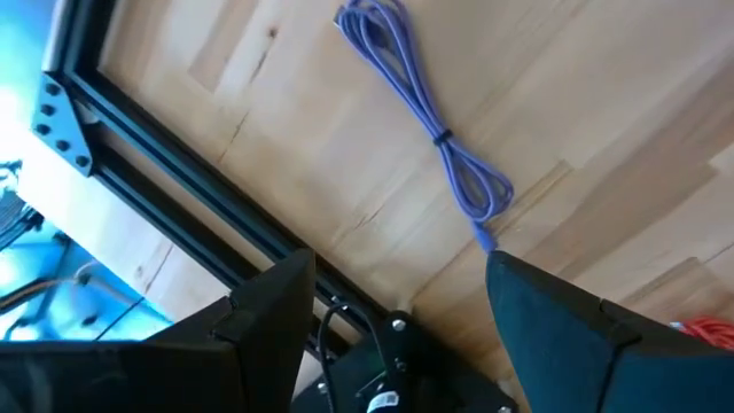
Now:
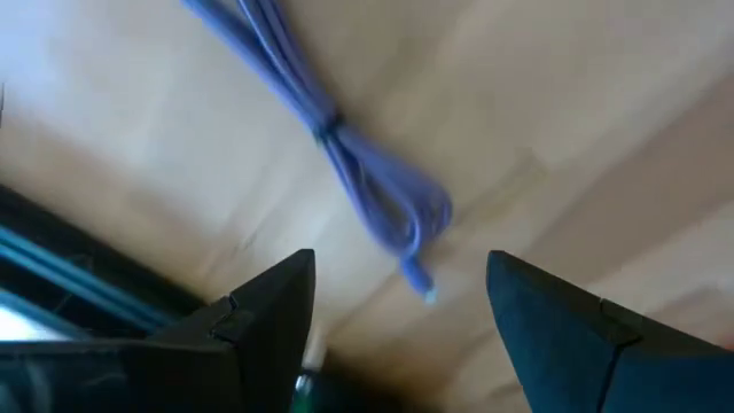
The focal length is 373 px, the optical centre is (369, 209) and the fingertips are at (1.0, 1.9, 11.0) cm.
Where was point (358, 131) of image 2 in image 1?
[459, 141]
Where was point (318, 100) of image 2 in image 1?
[438, 121]
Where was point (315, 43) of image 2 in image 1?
[440, 89]
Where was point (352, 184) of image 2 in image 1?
[453, 173]
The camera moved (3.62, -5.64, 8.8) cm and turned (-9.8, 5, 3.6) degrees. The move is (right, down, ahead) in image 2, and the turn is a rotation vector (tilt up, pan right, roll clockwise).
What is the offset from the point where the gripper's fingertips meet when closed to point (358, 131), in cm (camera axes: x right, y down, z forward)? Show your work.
In image 1: (459, 141)
Lens distortion: small
With the camera's turn undone = (459, 141) rotated by (9.8, -5, -3.6) degrees = (422, 69)
Parallax in x = 422 - 358 = 64 px
Pixels from centre = 422 - 369 = 53 px
Depth = (focal length * move right - pixels from centre * move ahead) / parallax = (373 * 3.62 - 53 * 8.8) / 64 = (1350.26 - 466.4) / 64 = 883.86 / 64 = 13.8 cm
Right of the camera = (x - centre x) * depth / focal length = (358 - 369) * 13.8 / 373 = -0.4 cm
Down from the camera = (y - centre y) * depth / focal length = (131 - 209) * 13.8 / 373 = -2.9 cm
From the fingertips = (right, down, depth) - fingertips = (-0.4, -2.9, 13.8) - (1.0, 1.9, 11.0) = (-1.4, -4.8, 2.8) cm
Between the fingers? no
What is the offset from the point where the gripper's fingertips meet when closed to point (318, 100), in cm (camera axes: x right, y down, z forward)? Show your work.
In image 1: (438, 121)
Lens distortion: small
With the camera's turn undone = (438, 121) rotated by (9.8, -5, -3.6) degrees = (400, 48)
Parallax in x = 400 - 318 = 82 px
Pixels from centre = 400 - 369 = 31 px
Depth = (focal length * move right - pixels from centre * move ahead) / parallax = (373 * 3.62 - 31 * 8.8) / 82 = (1350.26 - 272.8) / 82 = 1077.46 / 82 = 13.1 cm
Right of the camera = (x - centre x) * depth / focal length = (318 - 369) * 13.1 / 373 = -1.8 cm
Down from the camera = (y - centre y) * depth / focal length = (100 - 209) * 13.1 / 373 = -3.8 cm
From the fingertips = (right, down, depth) - fingertips = (-1.8, -3.8, 13.1) - (1.0, 1.9, 11.0) = (-2.8, -5.7, 2.1) cm
Between the fingers? no
